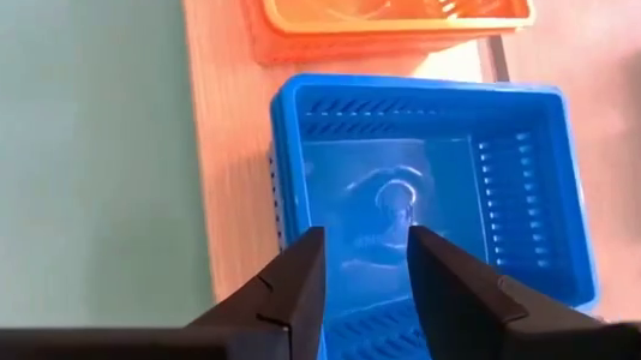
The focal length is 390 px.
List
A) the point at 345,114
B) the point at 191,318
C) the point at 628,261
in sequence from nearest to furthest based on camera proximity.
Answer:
1. the point at 345,114
2. the point at 191,318
3. the point at 628,261

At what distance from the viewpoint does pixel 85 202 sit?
0.201m

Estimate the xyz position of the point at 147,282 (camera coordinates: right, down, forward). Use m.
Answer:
(-0.089, 0.053, 0.207)

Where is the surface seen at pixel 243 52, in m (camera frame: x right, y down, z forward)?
(-0.038, -0.064, 0.199)

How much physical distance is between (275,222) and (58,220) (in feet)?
0.344

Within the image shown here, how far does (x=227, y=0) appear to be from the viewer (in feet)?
0.652

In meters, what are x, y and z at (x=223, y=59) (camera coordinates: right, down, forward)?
(-0.047, -0.059, 0.194)

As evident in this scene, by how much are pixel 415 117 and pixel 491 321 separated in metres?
0.147

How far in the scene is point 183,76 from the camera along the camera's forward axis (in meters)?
0.227

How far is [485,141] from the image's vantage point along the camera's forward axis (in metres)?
0.235

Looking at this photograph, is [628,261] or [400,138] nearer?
[400,138]

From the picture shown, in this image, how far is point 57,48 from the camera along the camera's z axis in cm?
20.3

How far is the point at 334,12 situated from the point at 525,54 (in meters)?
1.682

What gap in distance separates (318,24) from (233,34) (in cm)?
5.9

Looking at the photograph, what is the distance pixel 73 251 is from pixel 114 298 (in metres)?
0.030

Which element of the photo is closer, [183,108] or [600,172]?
[183,108]

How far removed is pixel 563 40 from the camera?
5.701 ft

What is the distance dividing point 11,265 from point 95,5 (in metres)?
0.136

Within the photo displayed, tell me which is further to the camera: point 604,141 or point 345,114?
point 604,141

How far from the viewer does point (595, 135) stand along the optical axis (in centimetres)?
172.8

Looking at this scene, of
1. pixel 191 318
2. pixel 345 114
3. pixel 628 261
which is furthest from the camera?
pixel 628 261

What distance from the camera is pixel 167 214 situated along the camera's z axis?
215mm

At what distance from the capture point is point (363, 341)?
17.4cm
